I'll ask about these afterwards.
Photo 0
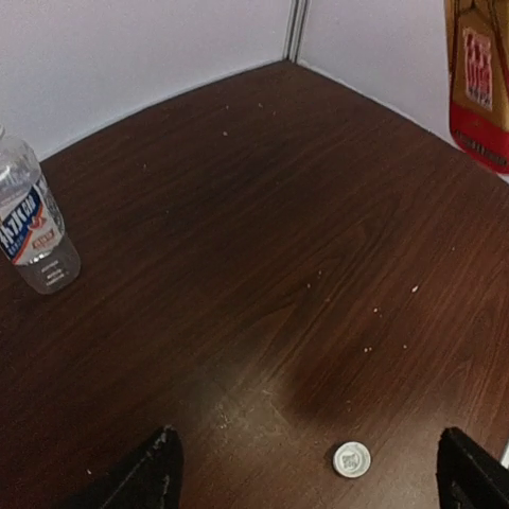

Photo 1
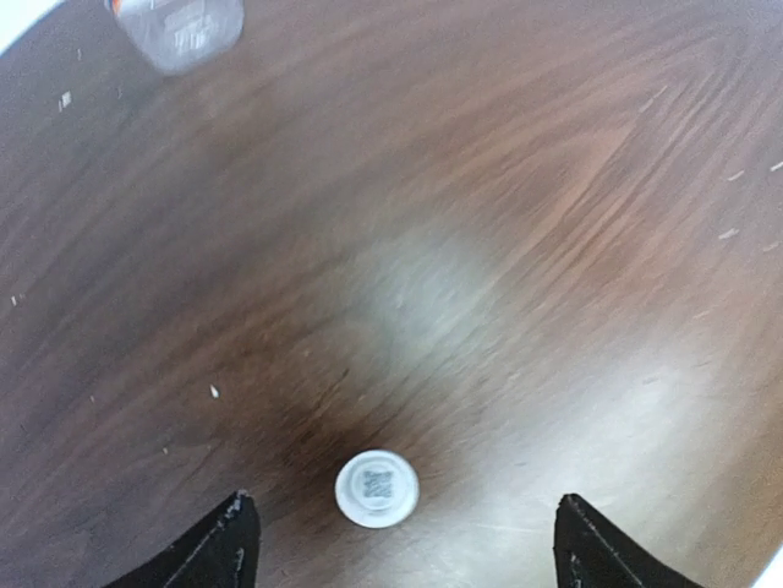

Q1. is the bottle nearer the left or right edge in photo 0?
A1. left

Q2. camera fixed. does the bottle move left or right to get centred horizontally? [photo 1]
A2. right

